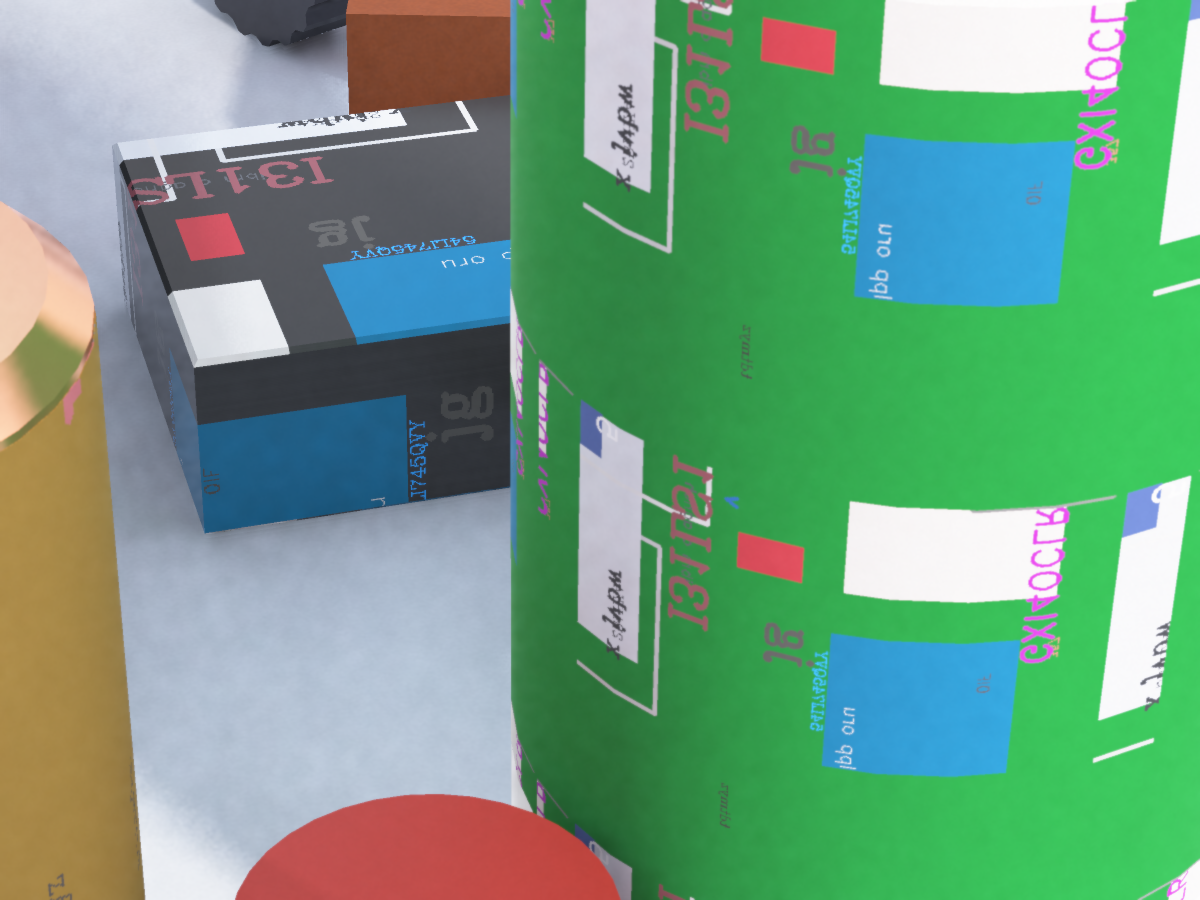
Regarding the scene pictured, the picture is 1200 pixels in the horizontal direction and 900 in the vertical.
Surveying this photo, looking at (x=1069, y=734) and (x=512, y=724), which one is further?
(x=512, y=724)

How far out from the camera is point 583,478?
322 mm

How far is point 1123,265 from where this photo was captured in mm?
289

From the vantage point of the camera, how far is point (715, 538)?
31.1 cm

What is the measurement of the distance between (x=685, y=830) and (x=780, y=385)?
0.06 m

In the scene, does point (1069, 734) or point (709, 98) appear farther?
point (1069, 734)

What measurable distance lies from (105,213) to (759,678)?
271 mm

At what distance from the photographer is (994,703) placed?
315mm

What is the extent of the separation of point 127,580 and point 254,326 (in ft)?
0.14

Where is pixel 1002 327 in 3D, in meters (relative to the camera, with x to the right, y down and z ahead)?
(0.037, -0.011, 0.290)

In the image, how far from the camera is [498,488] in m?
0.49

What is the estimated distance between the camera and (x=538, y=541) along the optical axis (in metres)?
0.34

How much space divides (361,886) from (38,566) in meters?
0.06

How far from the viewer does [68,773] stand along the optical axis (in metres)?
0.30

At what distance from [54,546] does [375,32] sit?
0.852 feet

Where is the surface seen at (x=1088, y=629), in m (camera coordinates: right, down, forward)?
(0.049, 0.018, 0.312)

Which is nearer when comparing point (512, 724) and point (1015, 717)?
point (1015, 717)

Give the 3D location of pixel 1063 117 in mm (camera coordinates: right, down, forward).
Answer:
(41, -30, 279)

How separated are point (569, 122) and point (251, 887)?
9.0 centimetres

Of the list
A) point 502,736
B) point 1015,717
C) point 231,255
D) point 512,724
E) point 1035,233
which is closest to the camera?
point 1035,233

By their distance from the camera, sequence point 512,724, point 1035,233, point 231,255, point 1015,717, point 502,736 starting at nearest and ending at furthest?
point 1035,233 → point 1015,717 → point 512,724 → point 502,736 → point 231,255

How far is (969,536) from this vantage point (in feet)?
0.99

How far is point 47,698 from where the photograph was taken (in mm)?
298
